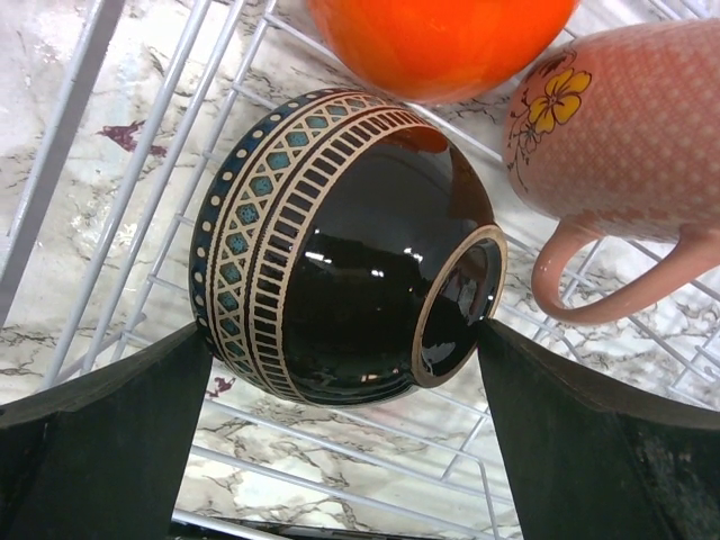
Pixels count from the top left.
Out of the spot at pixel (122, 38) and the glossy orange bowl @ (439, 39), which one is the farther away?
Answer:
the spot at pixel (122, 38)
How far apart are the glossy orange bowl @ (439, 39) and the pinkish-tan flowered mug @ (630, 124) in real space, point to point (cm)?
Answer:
6.4cm
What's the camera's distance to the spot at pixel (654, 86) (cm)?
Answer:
12.4cm
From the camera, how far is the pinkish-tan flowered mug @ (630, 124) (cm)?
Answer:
12.8cm
